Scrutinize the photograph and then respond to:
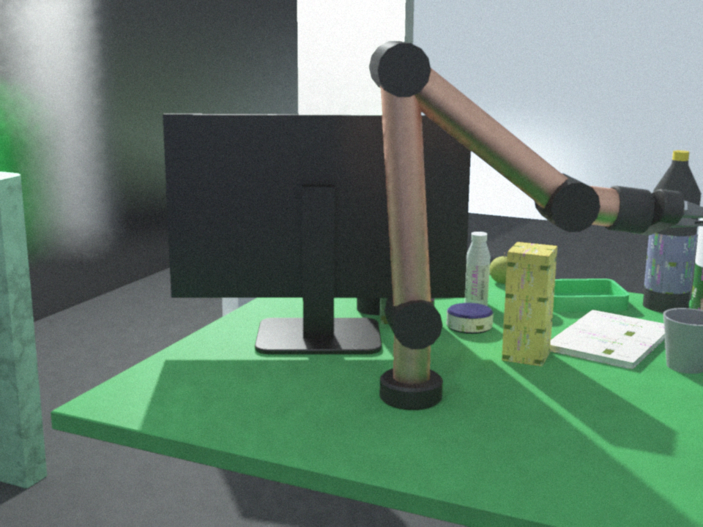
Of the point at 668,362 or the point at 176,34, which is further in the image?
the point at 176,34

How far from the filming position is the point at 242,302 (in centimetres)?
295.0

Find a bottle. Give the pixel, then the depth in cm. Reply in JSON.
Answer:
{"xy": [477, 270], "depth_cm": 182.9}

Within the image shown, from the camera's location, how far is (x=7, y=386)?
2.74 meters

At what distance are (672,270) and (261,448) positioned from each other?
3.102 ft

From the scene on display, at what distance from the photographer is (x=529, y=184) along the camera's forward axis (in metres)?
1.32

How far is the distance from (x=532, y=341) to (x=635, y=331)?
25.3 centimetres

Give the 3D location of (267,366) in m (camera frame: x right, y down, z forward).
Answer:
(-0.138, 0.170, 1.543)

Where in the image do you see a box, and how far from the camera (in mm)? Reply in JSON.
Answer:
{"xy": [529, 303], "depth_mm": 1532}

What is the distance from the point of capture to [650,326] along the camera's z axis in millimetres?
1710

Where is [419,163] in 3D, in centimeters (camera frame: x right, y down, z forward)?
(9.4, -13.9, 130.4)

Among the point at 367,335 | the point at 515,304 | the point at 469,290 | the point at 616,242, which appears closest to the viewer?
the point at 515,304

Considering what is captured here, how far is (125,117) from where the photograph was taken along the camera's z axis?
469.2 centimetres

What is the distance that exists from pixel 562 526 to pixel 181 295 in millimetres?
825

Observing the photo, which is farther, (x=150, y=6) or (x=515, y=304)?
(x=150, y=6)

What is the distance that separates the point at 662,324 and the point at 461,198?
458 mm

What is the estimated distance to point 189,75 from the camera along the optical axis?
5131 mm

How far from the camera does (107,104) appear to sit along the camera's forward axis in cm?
455.7

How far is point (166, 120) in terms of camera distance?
1.56 metres
